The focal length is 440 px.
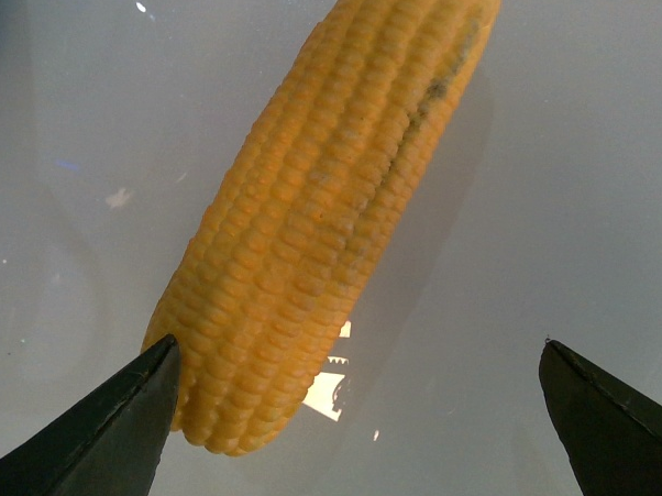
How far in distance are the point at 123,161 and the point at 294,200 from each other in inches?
3.96

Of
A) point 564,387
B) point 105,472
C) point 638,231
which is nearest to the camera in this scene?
point 105,472

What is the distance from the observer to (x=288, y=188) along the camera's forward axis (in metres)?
0.100

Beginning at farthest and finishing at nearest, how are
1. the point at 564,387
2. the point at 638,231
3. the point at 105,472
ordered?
the point at 638,231
the point at 564,387
the point at 105,472

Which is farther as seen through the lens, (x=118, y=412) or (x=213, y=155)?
(x=213, y=155)

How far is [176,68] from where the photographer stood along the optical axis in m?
0.164

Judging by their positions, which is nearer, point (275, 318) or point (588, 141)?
point (275, 318)

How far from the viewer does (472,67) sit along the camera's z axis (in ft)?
0.366

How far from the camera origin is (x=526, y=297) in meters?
0.151

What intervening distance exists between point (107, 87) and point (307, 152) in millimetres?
113

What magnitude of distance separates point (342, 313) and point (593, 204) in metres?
0.100

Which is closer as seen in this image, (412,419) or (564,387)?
(564,387)

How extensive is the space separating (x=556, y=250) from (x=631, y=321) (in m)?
0.034

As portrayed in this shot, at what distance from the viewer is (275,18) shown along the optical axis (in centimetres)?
16.0

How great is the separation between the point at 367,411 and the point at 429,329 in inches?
1.47

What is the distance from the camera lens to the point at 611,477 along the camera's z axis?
0.261ft

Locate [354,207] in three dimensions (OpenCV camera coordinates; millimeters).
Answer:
(5, -9, 100)

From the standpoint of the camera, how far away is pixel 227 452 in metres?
0.106

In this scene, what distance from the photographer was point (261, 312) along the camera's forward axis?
9.9 cm

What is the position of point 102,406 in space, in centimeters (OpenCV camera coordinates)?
(-4.0, 2.7, 7.4)

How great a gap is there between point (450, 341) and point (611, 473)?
7.5 centimetres

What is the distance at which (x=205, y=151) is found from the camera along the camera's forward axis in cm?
16.2

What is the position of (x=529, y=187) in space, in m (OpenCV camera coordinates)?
(0.068, -0.021, 0.151)
